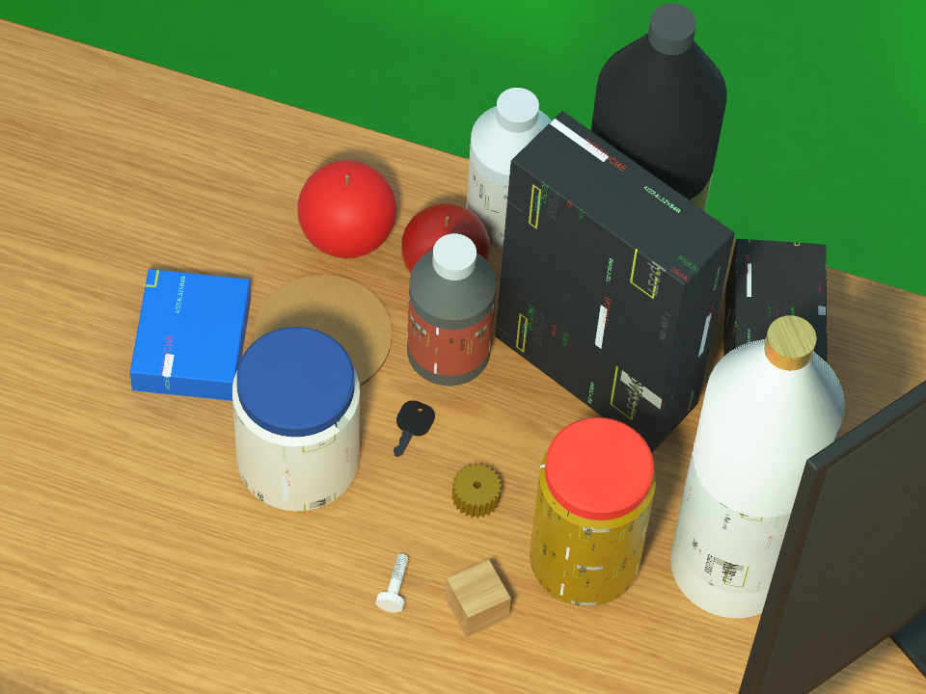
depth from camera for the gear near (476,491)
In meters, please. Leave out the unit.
2.04
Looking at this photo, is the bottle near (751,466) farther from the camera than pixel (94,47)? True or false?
False.
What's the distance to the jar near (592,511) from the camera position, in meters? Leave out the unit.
1.90
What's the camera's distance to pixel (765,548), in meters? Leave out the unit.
1.93
